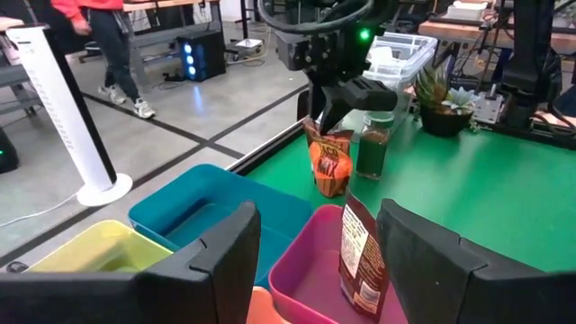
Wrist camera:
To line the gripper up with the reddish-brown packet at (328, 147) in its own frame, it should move 4 centimetres right and 6 centimetres down.
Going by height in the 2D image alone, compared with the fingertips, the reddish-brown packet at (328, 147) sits higher.
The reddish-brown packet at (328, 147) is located 31 centimetres from the end effector's fingertips.
